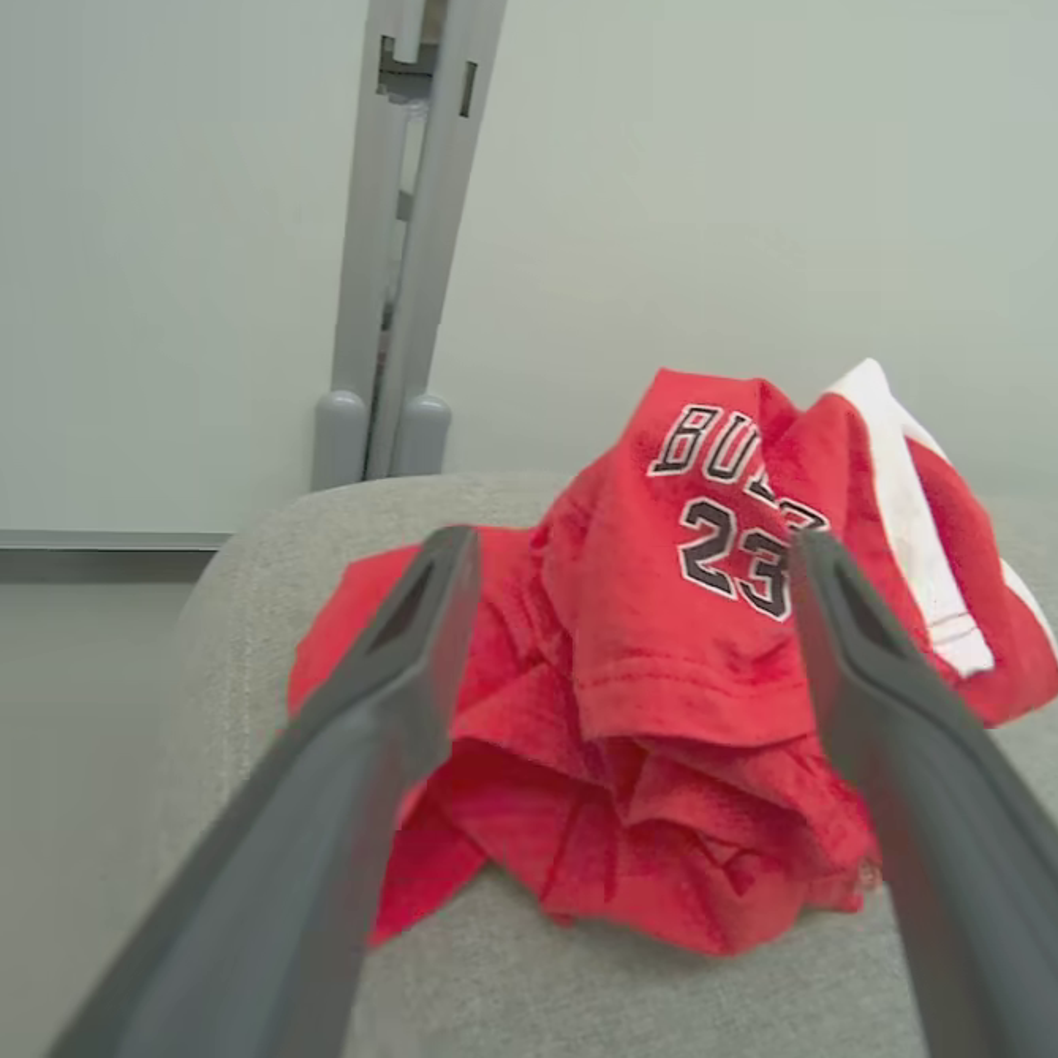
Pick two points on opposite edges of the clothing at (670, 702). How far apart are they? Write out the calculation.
Actual size ≈ 17.0 cm
Endpoints: (519, 530), (852, 909)
Apparent size = sqrt((852 - 519)^2 + (909 - 530)^2) = 505 px
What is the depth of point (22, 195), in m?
0.485
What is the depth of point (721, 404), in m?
0.226
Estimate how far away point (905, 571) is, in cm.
23.0
